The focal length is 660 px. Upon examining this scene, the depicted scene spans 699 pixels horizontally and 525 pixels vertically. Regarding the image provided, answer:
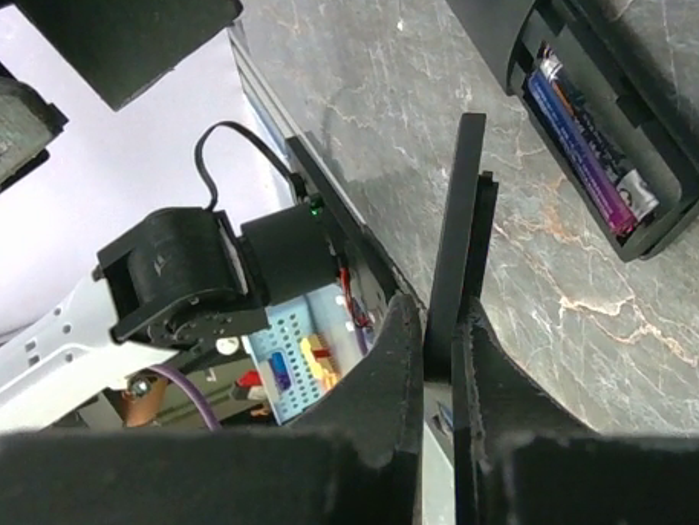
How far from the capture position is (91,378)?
454 millimetres

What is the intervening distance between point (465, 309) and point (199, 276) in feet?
1.023

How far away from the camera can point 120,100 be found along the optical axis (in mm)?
267

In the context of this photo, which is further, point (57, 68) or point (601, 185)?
point (57, 68)

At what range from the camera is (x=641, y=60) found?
129 millimetres

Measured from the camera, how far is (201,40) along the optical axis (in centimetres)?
24.1

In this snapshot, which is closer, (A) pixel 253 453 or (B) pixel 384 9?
(A) pixel 253 453

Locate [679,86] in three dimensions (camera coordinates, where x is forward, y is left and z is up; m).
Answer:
(0.121, -0.065, 0.035)

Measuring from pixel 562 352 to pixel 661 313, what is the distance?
0.064m

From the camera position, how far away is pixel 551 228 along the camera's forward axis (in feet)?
0.634

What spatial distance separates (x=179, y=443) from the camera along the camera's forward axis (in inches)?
1.41

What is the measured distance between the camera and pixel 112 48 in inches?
9.98

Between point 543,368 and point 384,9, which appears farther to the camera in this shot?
point 384,9

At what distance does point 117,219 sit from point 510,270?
0.623 metres

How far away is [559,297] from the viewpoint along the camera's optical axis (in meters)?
0.205

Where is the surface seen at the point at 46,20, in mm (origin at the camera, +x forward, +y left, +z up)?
(254, 108, 88)

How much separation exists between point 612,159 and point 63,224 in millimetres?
717

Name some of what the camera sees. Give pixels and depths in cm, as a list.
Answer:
- blue-purple battery [580,150]: 14.1 cm
- thin black battery cover [462,216]: 13.3 cm
